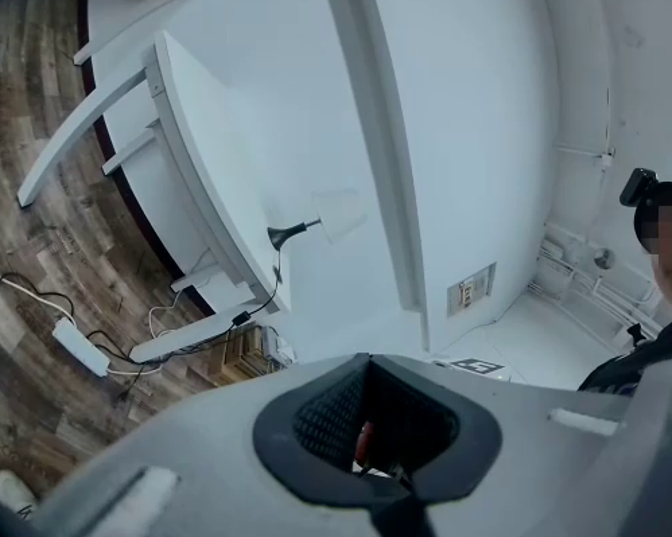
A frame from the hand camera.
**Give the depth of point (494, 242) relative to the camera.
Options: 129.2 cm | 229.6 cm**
129.2 cm

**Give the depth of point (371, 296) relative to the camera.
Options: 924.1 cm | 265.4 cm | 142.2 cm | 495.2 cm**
142.2 cm

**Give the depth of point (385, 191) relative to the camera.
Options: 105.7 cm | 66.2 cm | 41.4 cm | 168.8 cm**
105.7 cm

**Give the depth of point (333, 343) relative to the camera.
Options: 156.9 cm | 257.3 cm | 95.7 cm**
156.9 cm

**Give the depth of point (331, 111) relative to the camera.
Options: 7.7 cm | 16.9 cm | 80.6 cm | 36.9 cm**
80.6 cm

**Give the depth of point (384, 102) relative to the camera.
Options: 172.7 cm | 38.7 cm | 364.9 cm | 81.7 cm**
81.7 cm

